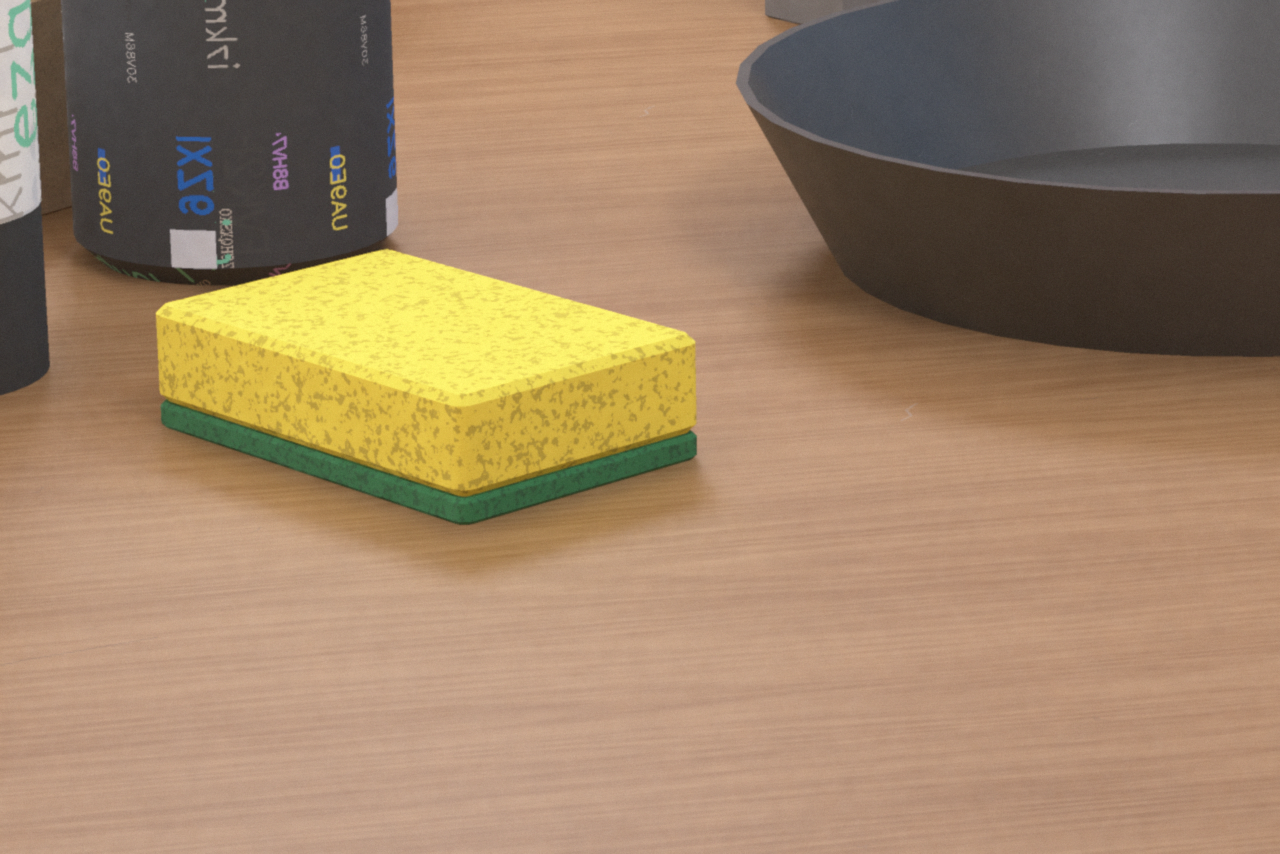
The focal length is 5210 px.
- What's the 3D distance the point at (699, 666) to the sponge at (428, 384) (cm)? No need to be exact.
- 12 cm.
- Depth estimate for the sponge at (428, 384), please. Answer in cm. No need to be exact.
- 109 cm.
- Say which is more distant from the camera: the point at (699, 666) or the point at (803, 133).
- The point at (803, 133).
